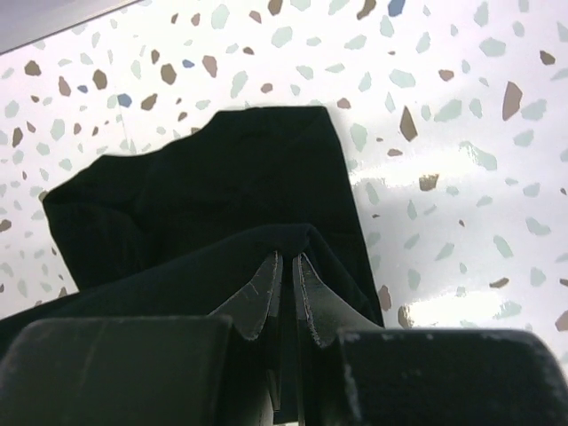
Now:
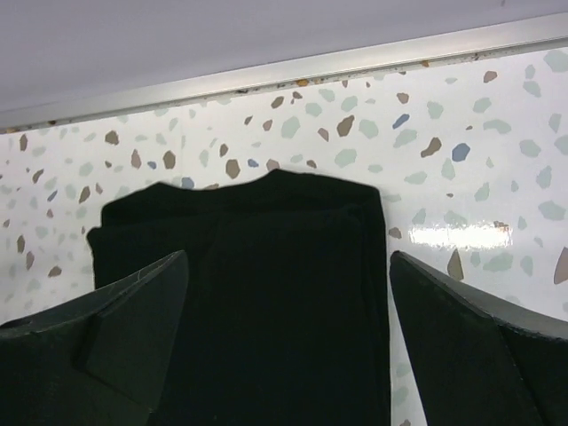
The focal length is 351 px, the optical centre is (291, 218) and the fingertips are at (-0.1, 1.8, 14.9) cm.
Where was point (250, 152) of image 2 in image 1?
[183, 52]
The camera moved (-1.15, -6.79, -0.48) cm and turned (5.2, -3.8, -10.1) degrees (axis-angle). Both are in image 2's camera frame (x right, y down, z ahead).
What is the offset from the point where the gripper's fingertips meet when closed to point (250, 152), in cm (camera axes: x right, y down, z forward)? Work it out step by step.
Match in image 1: (183, 52)
Lens distortion: small
With the camera's turn undone = (183, 52) rotated by (-5.2, 3.8, 10.1) degrees = (238, 78)
Parallax in y = 78 - 152 = -74 px
Pixels from centre = 78 - 218 = -140 px
Depth = (focal length · move down - pixels from centre · move ahead) / parallax = (351 · (-6.79) - (-140) · (-0.48)) / (-74) = (-2383.29 - 67.2) / (-74) = -2450.49 / (-74) = 33.1 cm
Right of the camera = (x - centre x) · depth / focal length = (250 - 291) · 33.1 / 351 = -3.9 cm
Down from the camera = (y - centre y) · depth / focal length = (152 - 218) · 33.1 / 351 = -6.2 cm
Offset = (right, down, depth) - fingertips = (-3.9, -6.2, 33.1) - (-0.1, 1.8, 14.9) = (-3.8, -8.0, 18.2) cm
Would the fingertips close on that exact spot? no
